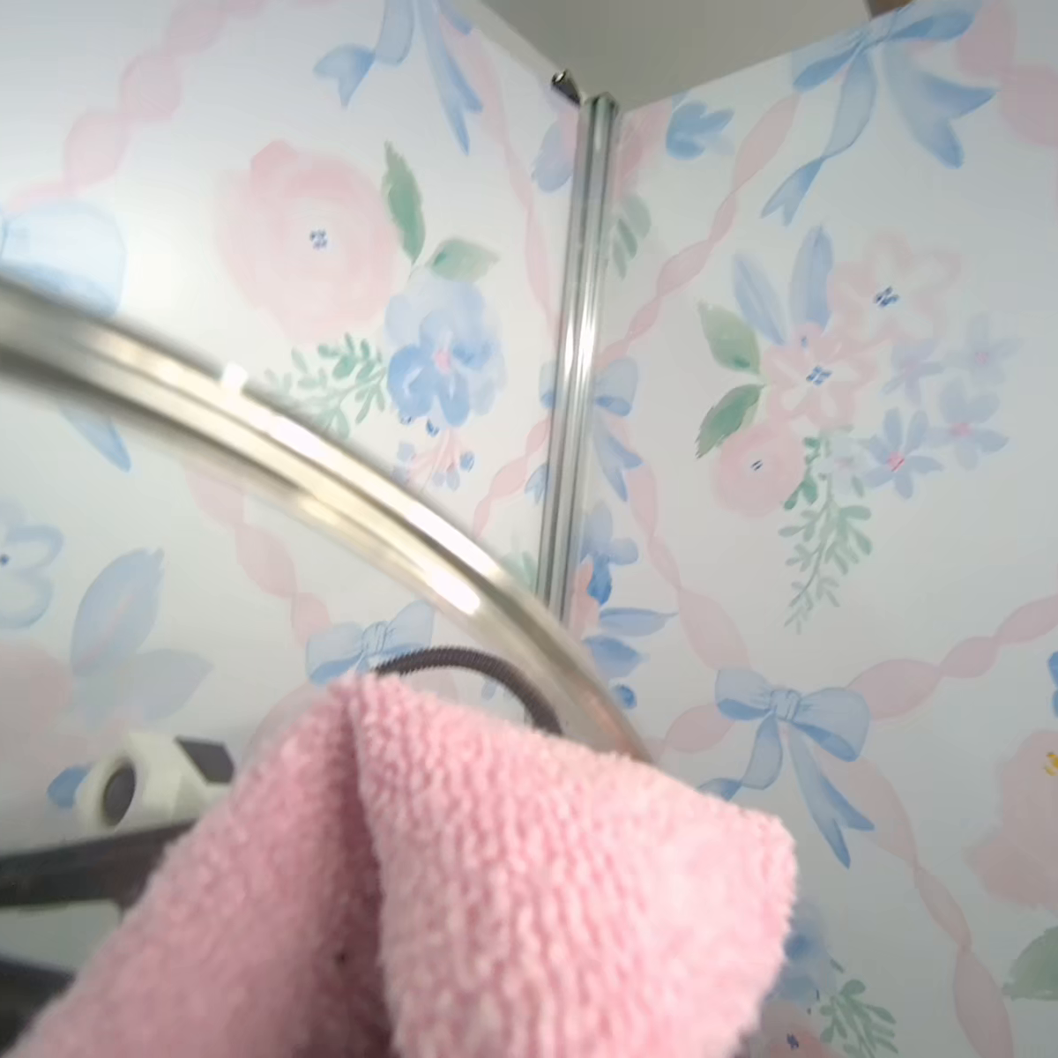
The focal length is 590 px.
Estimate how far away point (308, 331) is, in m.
0.498
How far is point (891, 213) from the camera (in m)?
0.507
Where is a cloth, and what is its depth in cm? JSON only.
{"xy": [468, 871], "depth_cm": 5.9}
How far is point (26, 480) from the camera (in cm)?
37.3
